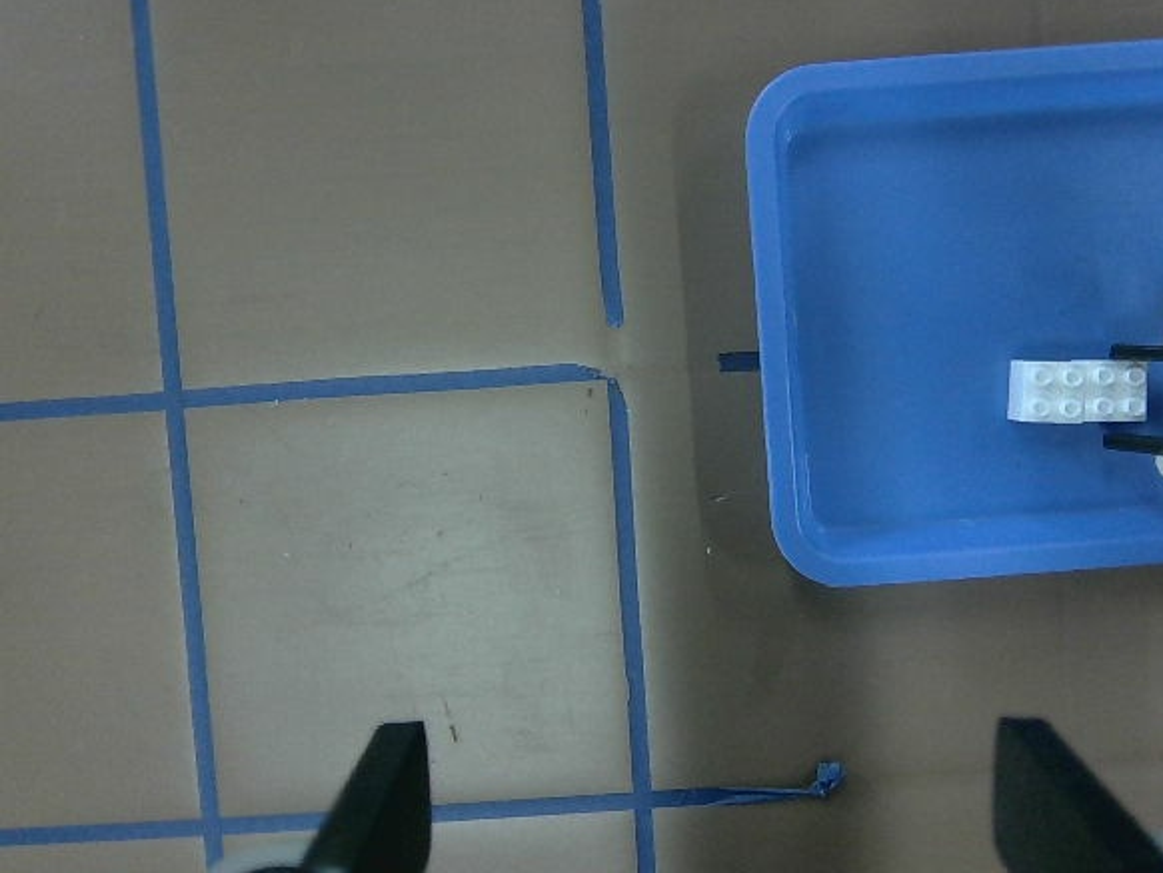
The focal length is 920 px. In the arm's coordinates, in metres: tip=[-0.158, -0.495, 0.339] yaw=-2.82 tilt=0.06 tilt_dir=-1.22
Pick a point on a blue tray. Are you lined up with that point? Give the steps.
Blue tray: at (966, 212)
Spot straight below the gripper: (669, 471)
Gap right in the image ≈ 0.159 m
Gap up in the image ≈ 0.139 m
Image right, in the arm's axes = (cos(yaw), sin(yaw)) = (cos(-2.82), sin(-2.82)) = (-0.949, -0.316)
Image up, in the arm's axes = (-sin(yaw), cos(yaw)) = (0.316, -0.949)
Move = gap right × image right + gap up × image up = 0.159 × (-0.949, -0.316) + 0.139 × (0.316, -0.949) = (-0.107, -0.182) m
Target = tip + move = (-0.158, -0.495) + (-0.107, -0.182) = (-0.265, -0.677) m
Length of the move = √((-0.107)² + (-0.182)²) = 0.211 m
Lined up (within 0.02 m)? 0.211 ≥ 0.02, so no
